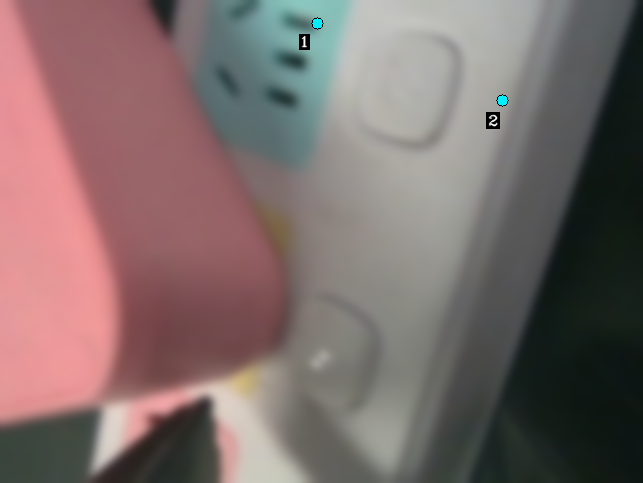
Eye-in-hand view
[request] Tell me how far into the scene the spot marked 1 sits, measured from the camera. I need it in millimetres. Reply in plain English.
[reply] The distance from the camera to the spot marked 1 is 94 mm.
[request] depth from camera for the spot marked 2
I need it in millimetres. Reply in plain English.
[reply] The spot marked 2 appears at a camera distance of 75 mm.
